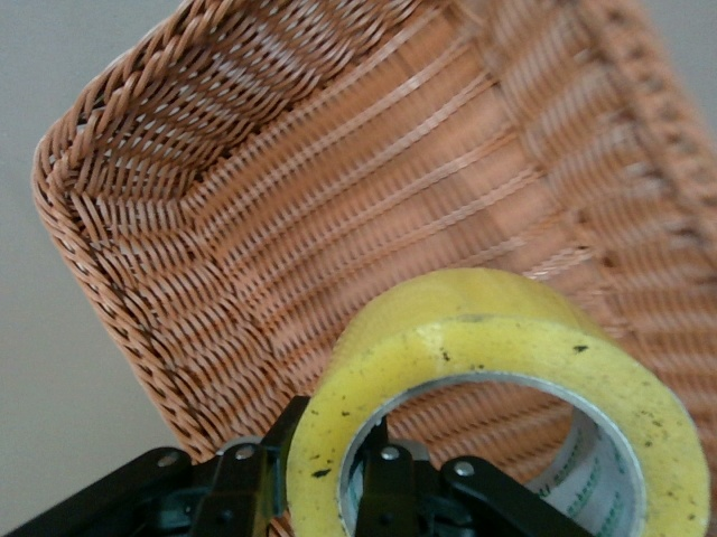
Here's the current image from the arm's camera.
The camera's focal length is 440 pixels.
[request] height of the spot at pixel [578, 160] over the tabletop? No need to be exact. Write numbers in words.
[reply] Three centimetres
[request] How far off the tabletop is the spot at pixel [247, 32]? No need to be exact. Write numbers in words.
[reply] Five centimetres
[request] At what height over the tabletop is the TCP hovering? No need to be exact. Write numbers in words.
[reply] Eight centimetres
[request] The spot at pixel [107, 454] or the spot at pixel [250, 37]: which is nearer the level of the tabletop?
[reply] The spot at pixel [107, 454]
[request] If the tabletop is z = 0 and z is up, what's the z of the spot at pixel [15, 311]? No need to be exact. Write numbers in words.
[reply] Zero centimetres
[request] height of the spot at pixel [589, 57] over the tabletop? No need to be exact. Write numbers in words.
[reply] Six centimetres
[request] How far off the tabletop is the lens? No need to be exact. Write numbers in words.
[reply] Twenty-three centimetres
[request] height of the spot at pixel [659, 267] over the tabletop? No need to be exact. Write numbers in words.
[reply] Four centimetres
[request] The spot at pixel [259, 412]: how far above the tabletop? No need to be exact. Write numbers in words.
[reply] Three centimetres
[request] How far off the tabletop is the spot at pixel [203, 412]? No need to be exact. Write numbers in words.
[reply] Five centimetres
